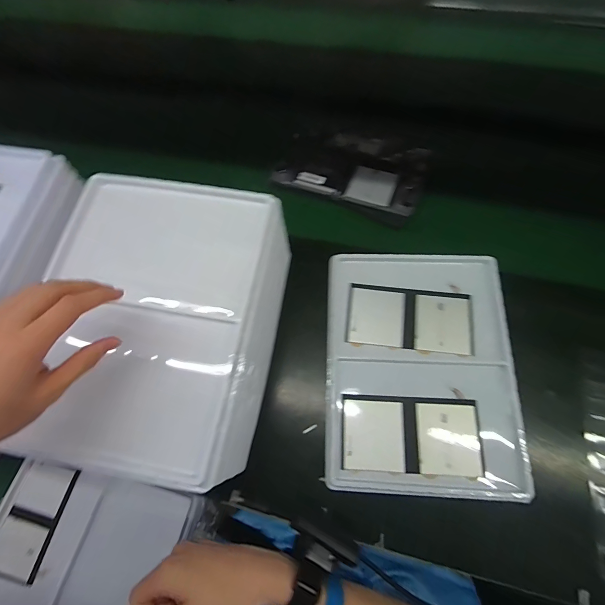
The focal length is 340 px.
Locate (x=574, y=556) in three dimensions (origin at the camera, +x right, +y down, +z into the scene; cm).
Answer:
(31.0, 28.9, 38.7)

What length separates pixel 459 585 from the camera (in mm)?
464

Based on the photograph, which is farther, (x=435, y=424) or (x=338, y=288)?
(x=338, y=288)

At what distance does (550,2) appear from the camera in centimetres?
80.8

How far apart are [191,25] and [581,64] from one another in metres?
1.03

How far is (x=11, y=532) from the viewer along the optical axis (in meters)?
0.56

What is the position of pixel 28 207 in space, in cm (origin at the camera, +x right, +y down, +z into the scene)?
(-31.0, -10.7, 38.4)

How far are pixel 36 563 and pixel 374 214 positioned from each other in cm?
78.3

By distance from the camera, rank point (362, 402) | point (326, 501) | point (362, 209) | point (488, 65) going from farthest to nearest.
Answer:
point (488, 65), point (362, 209), point (362, 402), point (326, 501)

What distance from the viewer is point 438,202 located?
99.0 cm

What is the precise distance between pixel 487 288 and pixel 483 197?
53.4 centimetres

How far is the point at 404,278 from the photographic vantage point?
20.10 inches

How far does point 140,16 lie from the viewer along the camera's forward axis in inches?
38.59

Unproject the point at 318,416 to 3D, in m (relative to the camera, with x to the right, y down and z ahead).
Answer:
(0.021, 0.154, 0.456)

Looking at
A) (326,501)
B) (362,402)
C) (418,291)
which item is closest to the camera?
(326,501)

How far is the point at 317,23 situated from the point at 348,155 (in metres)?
0.69

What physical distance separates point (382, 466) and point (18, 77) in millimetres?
1002

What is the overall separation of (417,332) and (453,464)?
0.559 feet

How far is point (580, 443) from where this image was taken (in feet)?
1.38

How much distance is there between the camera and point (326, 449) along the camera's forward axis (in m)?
0.44

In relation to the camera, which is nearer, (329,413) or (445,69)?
(329,413)

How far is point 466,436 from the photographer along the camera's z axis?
1.415 ft

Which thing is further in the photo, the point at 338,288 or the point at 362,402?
the point at 338,288
